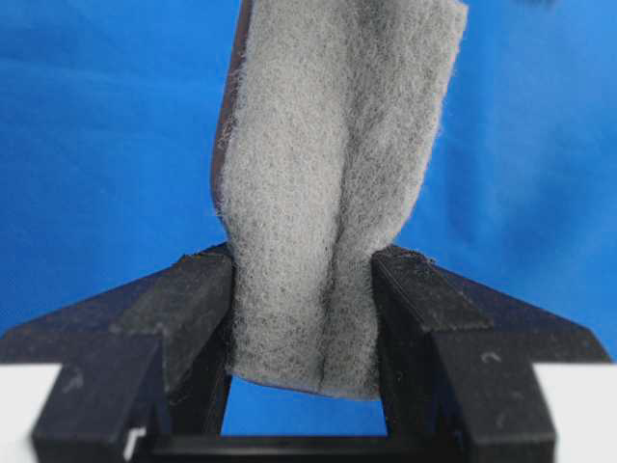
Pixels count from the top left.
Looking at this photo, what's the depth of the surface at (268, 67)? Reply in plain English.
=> From the lens, the surface at (268, 67) is about 4.7 inches away.
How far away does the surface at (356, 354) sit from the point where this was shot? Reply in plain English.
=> From the lens, the surface at (356, 354) is about 5.1 inches away.
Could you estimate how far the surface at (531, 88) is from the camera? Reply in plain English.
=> The surface at (531, 88) is at a depth of 12.4 inches.
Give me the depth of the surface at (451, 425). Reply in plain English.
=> The photo places the surface at (451, 425) at a depth of 3.3 inches.
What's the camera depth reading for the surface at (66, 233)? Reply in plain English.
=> Judging by eye, the surface at (66, 233) is 11.1 inches from the camera.
